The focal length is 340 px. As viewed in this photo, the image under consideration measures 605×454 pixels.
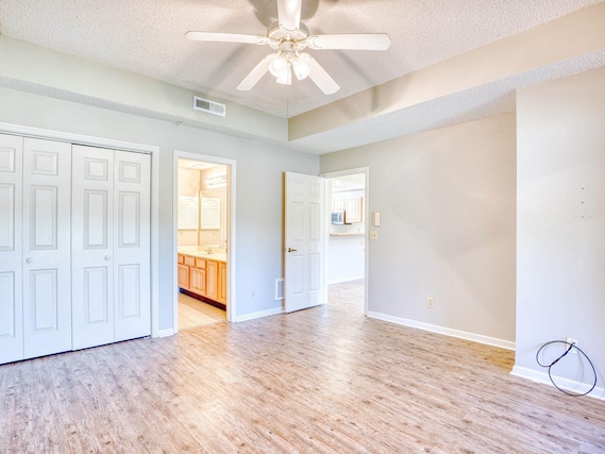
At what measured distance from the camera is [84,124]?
319cm

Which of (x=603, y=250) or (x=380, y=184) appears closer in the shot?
(x=603, y=250)

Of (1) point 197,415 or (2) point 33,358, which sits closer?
(1) point 197,415

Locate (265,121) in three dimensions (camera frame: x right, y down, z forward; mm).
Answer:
(-483, -1351, 4335)

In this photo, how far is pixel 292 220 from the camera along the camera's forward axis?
4.91 m

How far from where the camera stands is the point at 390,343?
3.67m

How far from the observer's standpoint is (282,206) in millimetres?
4894

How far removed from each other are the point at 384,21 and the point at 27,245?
137 inches

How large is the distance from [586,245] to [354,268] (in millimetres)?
5372

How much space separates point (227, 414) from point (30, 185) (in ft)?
8.57

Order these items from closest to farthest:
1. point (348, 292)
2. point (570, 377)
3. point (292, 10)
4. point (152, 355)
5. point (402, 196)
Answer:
1. point (292, 10)
2. point (570, 377)
3. point (152, 355)
4. point (402, 196)
5. point (348, 292)

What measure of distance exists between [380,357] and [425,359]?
0.42 m

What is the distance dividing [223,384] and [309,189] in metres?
3.18

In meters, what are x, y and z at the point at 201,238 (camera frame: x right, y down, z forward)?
(-2.02, 0.23, 6.69)

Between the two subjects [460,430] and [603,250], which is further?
[603,250]

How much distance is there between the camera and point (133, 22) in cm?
240

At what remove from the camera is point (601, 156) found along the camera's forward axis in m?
2.57

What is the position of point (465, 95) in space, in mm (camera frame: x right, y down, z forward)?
(1416, -1152, 3028)

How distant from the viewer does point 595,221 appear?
2582mm

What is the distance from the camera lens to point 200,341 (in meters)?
3.60

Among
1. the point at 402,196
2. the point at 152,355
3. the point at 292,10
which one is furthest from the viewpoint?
the point at 402,196

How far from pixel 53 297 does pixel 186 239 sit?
355 cm

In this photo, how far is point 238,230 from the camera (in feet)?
14.5
